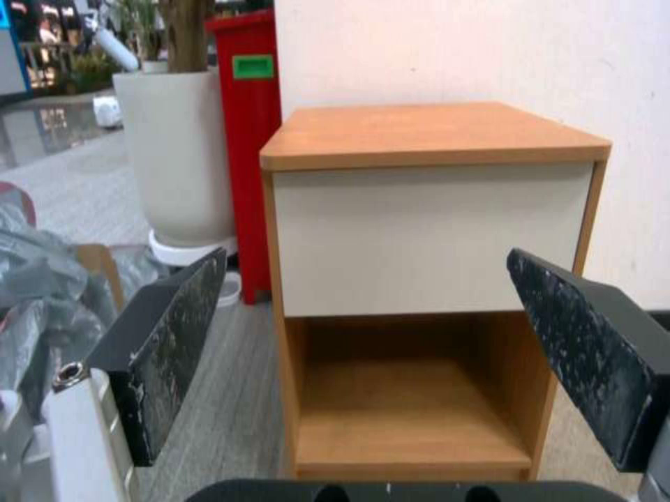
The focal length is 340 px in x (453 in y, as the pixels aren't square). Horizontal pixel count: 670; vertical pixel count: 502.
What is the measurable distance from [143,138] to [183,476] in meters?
0.699

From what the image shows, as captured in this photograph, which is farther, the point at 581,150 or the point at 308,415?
the point at 308,415

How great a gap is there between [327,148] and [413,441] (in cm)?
39.0

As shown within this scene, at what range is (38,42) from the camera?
15.814 feet

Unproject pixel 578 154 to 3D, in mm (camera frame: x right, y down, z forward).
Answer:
(260, -78, 361)

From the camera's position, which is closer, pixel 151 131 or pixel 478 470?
pixel 478 470

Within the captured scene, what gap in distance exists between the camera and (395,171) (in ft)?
1.251

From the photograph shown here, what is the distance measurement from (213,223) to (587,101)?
0.984m

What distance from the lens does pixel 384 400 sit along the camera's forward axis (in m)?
0.625

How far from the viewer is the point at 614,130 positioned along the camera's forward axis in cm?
70.6

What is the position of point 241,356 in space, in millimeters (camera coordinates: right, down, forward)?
(-231, 195, 839)

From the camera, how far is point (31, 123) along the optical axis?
394.1cm

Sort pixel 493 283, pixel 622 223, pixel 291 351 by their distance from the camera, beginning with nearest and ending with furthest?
pixel 493 283 → pixel 291 351 → pixel 622 223

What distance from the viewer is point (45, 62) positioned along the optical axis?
4.870 meters

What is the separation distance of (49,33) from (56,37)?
92 millimetres

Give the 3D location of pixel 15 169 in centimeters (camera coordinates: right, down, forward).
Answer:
(-229.8, -44.0, 241.4)

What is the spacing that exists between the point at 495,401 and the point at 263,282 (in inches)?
25.84

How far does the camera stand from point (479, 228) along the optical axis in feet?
1.315

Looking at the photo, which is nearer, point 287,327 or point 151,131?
point 287,327

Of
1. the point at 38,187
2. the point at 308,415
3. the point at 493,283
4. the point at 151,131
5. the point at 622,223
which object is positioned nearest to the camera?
the point at 493,283

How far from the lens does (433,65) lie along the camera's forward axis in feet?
2.197

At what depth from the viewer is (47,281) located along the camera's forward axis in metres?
0.612

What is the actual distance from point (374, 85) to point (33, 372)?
72.6 centimetres
